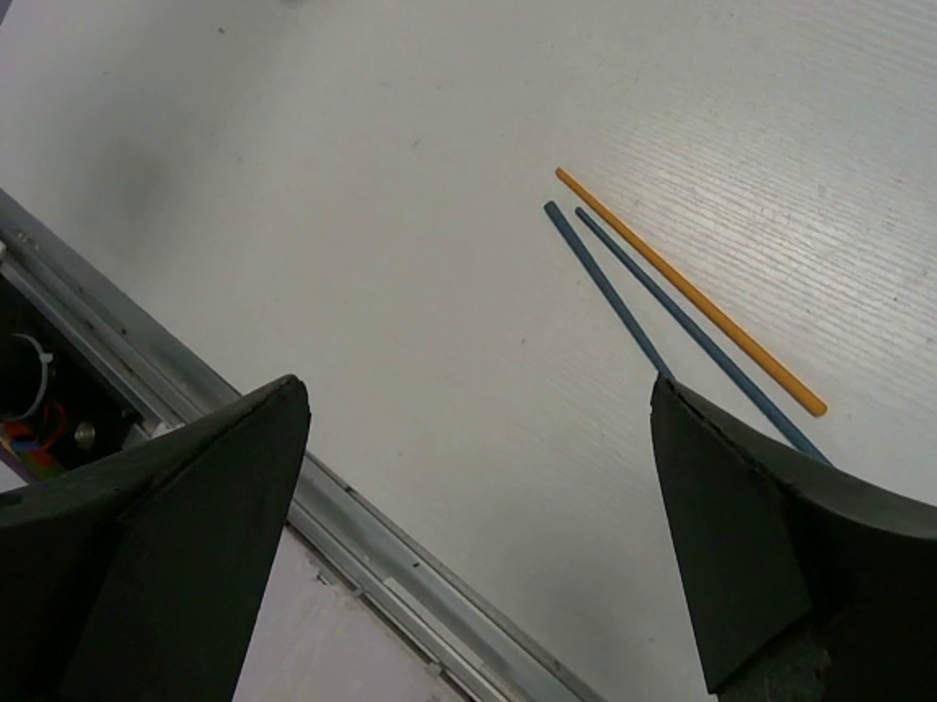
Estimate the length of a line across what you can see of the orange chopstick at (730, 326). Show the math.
True size ~ 18.8 cm
Edge pixels: (560, 168), (823, 413)
Size in the image = sqrt((823 - 560)**2 + (413 - 168)**2) = 359 px
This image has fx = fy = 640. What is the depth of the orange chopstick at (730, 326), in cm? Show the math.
Distance from the camera = focal length * true size / size in the image = 640 * 18.8 / 359 = 33.5 cm
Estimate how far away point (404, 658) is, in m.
0.365
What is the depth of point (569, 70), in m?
0.370
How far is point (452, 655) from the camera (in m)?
0.361
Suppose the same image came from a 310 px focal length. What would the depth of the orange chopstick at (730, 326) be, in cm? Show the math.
Distance from the camera = focal length * true size / size in the image = 310 * 18.8 / 359 = 16.2 cm
